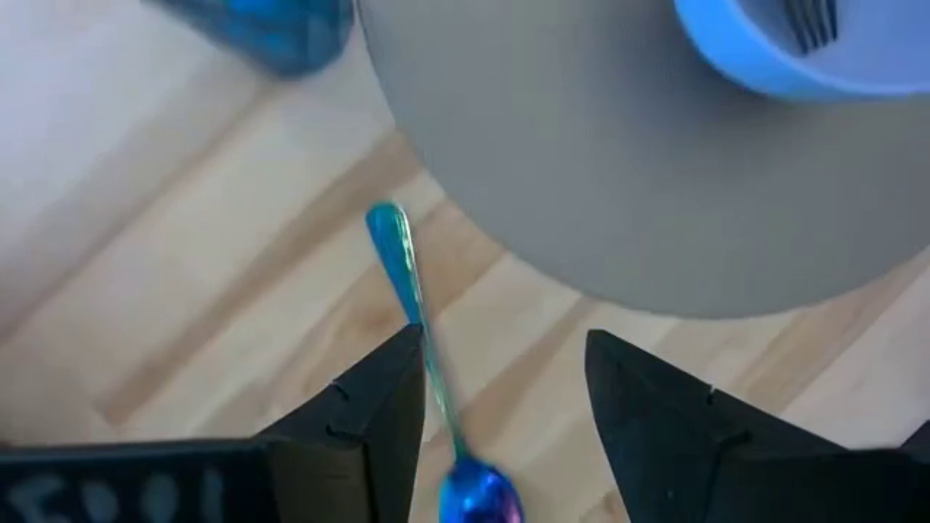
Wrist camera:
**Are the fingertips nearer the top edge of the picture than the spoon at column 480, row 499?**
yes

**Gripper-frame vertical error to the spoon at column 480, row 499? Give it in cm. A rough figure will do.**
down 14 cm

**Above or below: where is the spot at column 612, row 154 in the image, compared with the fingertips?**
above

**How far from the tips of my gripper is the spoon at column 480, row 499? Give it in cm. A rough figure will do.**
16 cm

